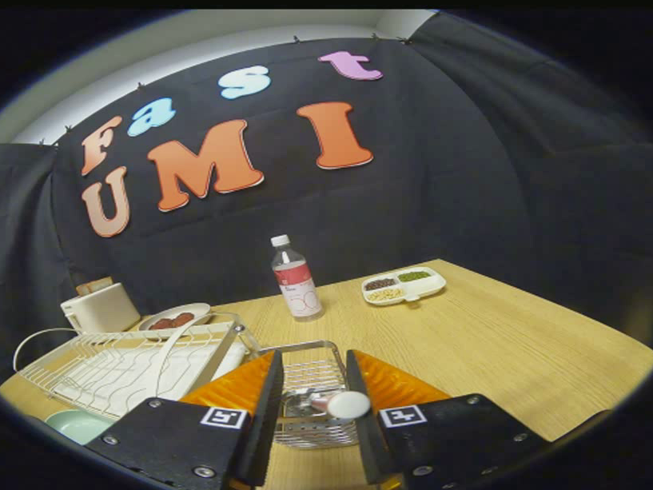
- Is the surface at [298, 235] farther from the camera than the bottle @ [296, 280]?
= Yep.
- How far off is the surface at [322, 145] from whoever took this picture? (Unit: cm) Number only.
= 67.8
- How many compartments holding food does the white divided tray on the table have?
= The tray has three compartments with food in them.
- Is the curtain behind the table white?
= No, it's black.
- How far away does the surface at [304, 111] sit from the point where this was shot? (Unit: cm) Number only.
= 66.4
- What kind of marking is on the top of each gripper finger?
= Each one has a black and white square marker, like a simple printed code.
